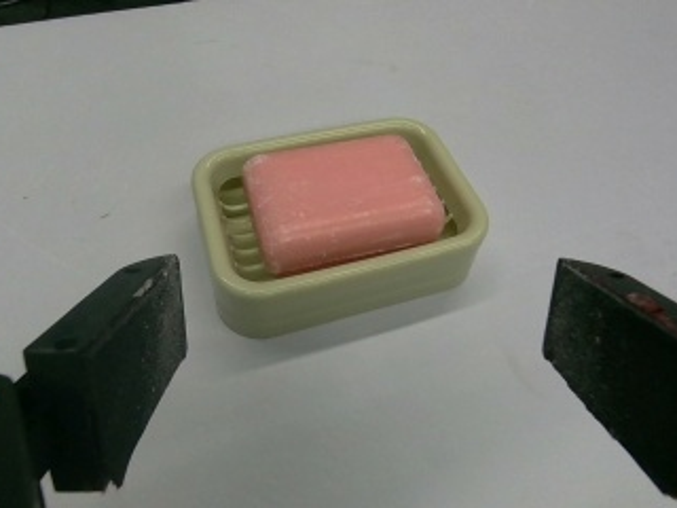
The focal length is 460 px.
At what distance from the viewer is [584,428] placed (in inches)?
7.41

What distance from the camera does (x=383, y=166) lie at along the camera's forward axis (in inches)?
7.80

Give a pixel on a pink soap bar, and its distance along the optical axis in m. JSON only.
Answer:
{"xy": [341, 200], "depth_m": 0.186}

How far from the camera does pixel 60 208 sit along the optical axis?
0.225 m

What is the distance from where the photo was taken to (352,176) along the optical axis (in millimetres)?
194

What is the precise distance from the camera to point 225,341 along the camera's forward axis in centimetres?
19.4

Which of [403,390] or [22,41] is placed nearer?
[403,390]

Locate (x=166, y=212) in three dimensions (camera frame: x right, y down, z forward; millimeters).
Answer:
(-88, -21, 229)

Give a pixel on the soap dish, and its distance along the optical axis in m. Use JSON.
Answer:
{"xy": [348, 293], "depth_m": 0.190}

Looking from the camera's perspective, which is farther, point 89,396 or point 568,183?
point 568,183

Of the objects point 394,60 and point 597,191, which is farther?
point 394,60

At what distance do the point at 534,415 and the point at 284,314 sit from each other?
4.32 inches

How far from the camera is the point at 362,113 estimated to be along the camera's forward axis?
0.939 feet

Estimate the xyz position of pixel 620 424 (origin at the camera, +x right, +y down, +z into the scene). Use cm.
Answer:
(4.7, 2.9, 7.8)

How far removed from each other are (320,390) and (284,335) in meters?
0.028

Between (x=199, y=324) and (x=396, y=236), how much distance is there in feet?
0.304

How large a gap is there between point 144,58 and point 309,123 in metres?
0.124

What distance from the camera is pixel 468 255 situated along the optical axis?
7.95 inches

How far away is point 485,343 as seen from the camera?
205 mm
